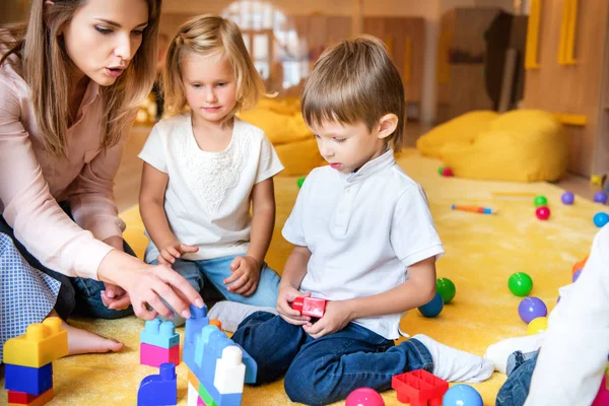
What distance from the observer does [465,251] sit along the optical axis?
1933 millimetres

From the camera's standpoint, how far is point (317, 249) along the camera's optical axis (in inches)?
46.4

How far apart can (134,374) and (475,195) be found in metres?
2.10

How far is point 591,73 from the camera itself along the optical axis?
11.1 ft

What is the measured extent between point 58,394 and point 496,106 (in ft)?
18.2

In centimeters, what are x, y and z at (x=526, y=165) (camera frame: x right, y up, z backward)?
(112, 19, -327)

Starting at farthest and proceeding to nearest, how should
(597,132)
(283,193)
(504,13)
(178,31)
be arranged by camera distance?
(504,13) > (597,132) > (283,193) > (178,31)

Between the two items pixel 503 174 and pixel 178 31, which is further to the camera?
pixel 503 174

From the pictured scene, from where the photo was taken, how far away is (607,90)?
126 inches

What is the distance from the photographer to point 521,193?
289 cm

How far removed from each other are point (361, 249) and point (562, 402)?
0.48 metres

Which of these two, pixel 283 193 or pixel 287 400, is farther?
pixel 283 193

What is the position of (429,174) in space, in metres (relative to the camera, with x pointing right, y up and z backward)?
(0.67, 0.15, -3.47)

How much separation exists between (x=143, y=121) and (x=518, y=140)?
13.5 ft

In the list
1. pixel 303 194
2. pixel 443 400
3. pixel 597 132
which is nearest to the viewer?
pixel 443 400

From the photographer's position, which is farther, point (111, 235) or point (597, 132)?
point (597, 132)

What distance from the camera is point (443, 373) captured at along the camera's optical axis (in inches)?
43.3

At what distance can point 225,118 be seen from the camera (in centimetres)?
149

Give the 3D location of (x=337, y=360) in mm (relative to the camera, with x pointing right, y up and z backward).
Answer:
(53, -256, -1051)

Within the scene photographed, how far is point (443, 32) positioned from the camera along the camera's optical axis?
664 cm

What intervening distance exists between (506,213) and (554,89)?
175 cm

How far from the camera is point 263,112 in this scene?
11.7 ft

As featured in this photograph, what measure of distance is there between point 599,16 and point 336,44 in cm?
265
